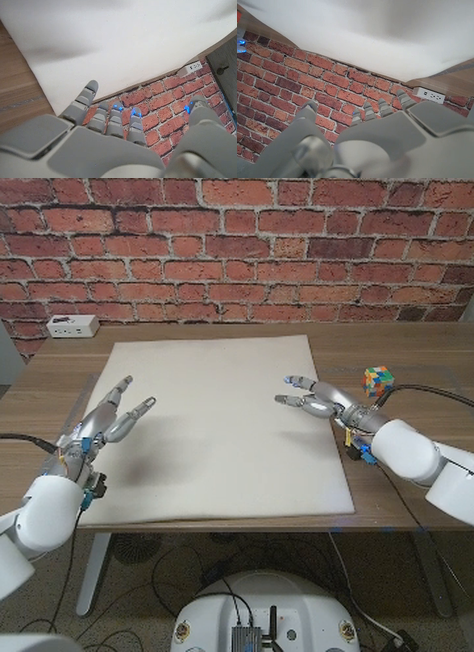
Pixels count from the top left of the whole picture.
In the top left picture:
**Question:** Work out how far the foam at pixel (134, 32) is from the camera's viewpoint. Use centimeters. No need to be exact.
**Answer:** 26 centimeters

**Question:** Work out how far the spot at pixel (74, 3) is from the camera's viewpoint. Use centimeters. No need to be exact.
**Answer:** 16 centimeters

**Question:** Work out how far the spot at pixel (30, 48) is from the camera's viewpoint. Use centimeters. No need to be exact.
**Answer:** 19 centimeters

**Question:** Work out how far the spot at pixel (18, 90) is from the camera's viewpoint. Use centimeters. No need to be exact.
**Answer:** 29 centimeters

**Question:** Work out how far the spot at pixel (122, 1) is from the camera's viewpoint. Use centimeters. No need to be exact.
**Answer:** 19 centimeters

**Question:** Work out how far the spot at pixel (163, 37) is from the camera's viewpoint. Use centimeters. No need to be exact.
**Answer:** 32 centimeters

